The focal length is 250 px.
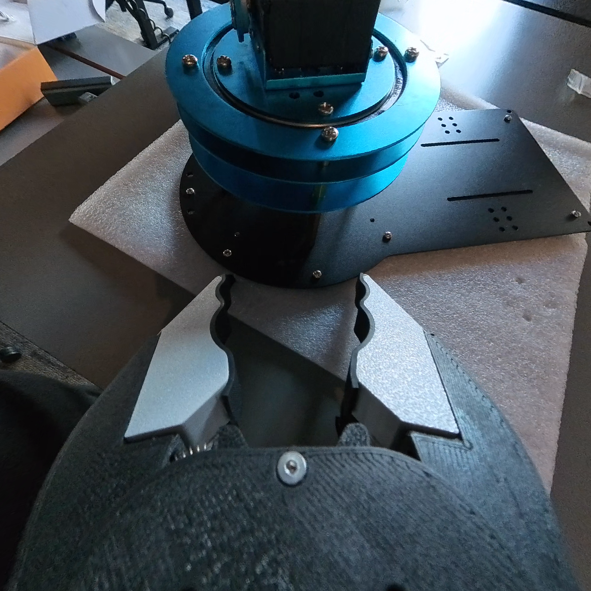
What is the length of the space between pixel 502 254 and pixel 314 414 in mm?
163

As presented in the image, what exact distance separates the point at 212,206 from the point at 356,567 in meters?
0.173

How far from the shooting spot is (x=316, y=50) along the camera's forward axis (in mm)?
91

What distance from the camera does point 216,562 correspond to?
0.129 feet

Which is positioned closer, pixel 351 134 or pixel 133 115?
pixel 351 134

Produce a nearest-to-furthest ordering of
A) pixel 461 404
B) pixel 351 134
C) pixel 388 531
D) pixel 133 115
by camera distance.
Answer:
1. pixel 388 531
2. pixel 461 404
3. pixel 351 134
4. pixel 133 115

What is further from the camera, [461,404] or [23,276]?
[23,276]

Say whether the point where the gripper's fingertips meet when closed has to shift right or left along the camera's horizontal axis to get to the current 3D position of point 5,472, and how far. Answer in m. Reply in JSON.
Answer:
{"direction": "left", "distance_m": 0.166}

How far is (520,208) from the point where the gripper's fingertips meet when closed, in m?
0.169

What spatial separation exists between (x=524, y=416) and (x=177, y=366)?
174 millimetres

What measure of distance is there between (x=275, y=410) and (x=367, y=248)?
11.0 cm

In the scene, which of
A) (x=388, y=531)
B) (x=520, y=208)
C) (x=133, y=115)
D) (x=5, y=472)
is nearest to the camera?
(x=388, y=531)

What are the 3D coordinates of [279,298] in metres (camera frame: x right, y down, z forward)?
(-0.009, 0.002, 0.150)

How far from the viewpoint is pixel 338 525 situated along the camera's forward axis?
0.140 ft

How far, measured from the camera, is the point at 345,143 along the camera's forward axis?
3.59 inches

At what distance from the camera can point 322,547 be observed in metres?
0.041

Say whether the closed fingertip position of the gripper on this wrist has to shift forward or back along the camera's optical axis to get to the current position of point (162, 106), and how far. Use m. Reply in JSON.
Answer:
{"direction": "forward", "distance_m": 0.058}

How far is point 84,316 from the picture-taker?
0.143 m

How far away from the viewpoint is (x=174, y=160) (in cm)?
18.4

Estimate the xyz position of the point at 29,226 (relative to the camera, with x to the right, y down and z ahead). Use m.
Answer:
(-0.175, -0.046, 0.163)

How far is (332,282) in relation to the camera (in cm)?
14.9

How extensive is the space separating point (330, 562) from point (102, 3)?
1.372m

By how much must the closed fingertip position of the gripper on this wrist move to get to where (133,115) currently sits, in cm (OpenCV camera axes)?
(-13.3, -13.7, 5.3)

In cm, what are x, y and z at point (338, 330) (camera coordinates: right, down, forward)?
(2.5, 2.0, 14.4)

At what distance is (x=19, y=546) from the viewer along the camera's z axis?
0.129 metres

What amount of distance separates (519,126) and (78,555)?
1.093ft

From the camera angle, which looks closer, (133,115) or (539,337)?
(539,337)
